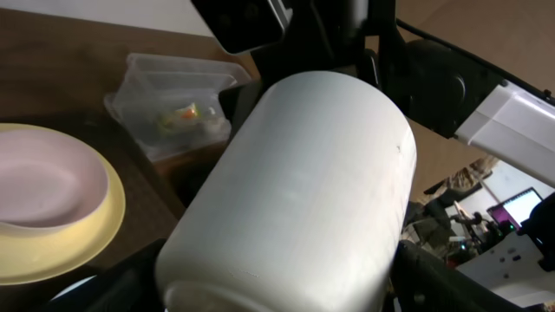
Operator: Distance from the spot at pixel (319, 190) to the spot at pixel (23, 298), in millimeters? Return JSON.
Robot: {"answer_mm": 332}
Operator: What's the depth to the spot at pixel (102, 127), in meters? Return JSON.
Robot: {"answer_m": 0.425}
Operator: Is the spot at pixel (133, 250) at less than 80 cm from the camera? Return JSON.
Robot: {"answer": true}
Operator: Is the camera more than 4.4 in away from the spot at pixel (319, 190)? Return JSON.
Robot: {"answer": false}
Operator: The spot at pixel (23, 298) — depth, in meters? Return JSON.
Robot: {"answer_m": 0.259}
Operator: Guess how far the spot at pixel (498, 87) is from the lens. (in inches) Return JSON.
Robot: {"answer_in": 8.0}
